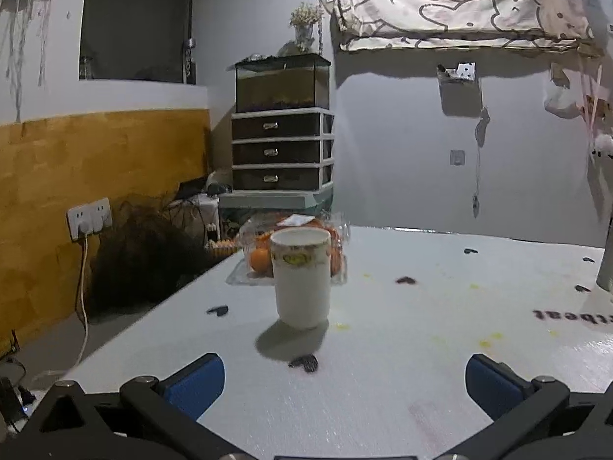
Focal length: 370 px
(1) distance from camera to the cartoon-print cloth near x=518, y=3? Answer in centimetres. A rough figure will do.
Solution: about 95 cm
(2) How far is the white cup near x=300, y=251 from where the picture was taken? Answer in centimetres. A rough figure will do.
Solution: about 36 cm
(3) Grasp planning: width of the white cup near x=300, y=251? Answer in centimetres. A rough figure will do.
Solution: about 6 cm
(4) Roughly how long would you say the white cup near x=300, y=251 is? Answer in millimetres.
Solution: about 113 mm
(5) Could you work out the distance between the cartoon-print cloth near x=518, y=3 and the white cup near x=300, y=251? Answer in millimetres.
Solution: about 1304 mm
